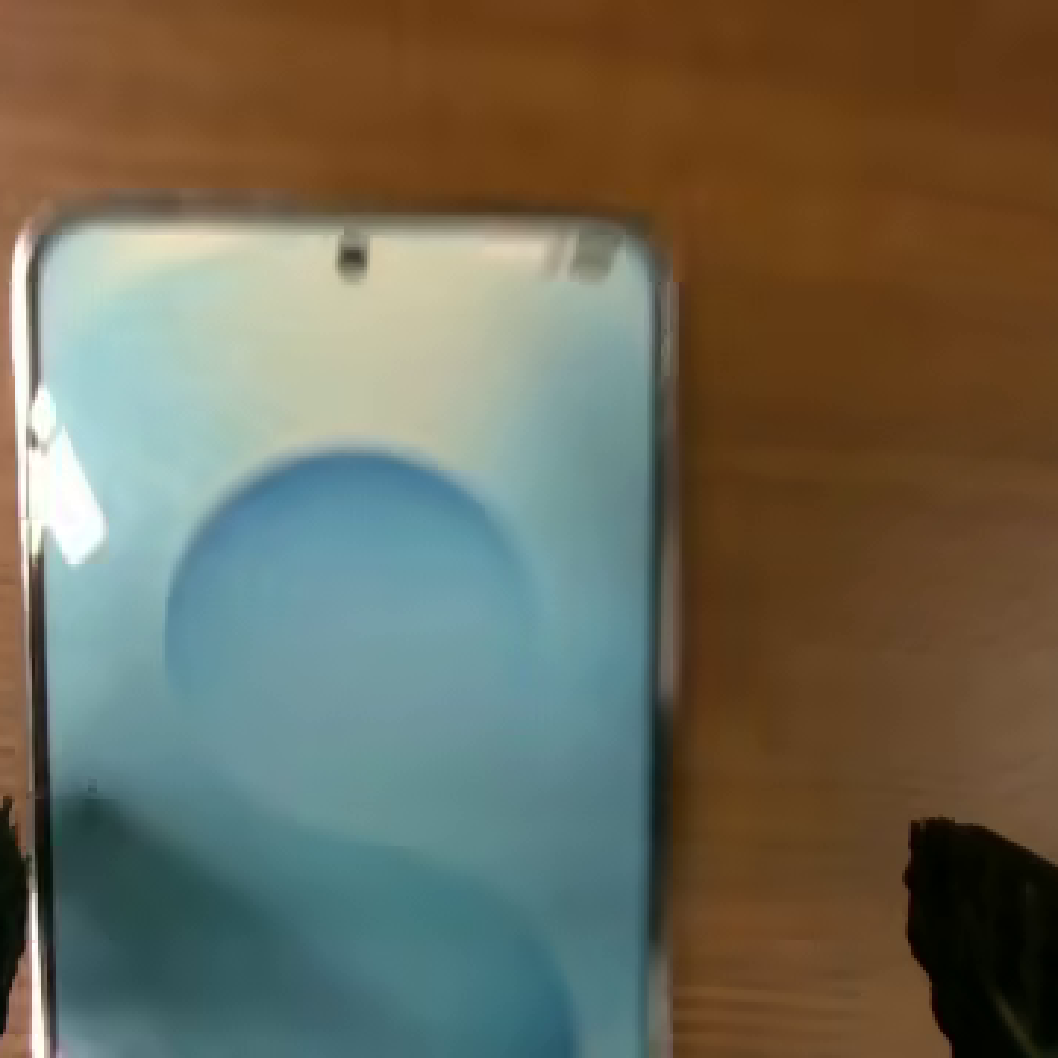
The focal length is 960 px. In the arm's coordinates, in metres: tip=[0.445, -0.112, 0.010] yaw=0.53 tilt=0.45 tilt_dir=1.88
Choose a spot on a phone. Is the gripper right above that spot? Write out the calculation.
Phone: at (345, 398)
Where the gripper would land: (465, 824)
Error right in the image ≈ -0.013 m
Error up in the image ≈ 0.048 m
Image right, in the arm's axes = (cos(yaw), sin(yaw)) = (cos(0.53), sin(0.53)) = (0.863, 0.506)
Image up, in the arm's axes = (-sin(yaw), cos(yaw)) = (-0.506, 0.863)
Move = error right × image right + error up × image up = -0.013 × (0.863, 0.506) + 0.048 × (-0.506, 0.863) = (-0.036, 0.035) m
New position = tip + move = (0.445, -0.112) + (-0.036, 0.035) = (0.409, -0.077) m
Length of the move = √((-0.036)² + 0.035²) = 0.050 m
Lined up (within 0.02 m)? 0.050 ≥ 0.02, so no
